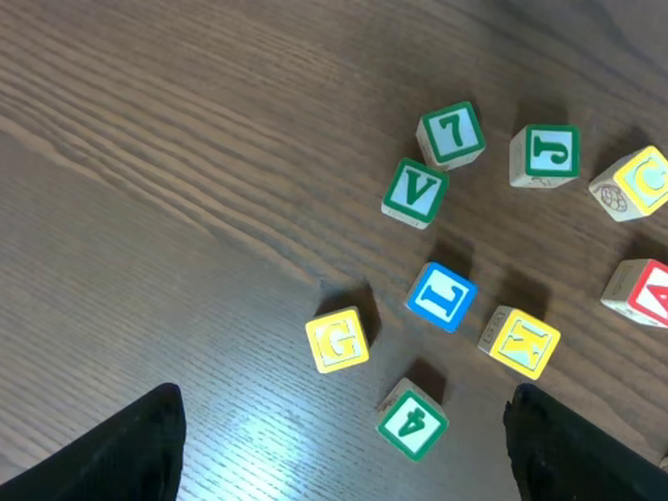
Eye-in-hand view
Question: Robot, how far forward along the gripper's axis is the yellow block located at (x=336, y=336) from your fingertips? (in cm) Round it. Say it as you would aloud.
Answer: fourteen centimetres

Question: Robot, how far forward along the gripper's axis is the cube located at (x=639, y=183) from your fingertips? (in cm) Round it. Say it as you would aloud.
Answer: seventeen centimetres

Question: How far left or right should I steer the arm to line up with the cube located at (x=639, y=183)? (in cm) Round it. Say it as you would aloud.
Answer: seventeen centimetres to the right

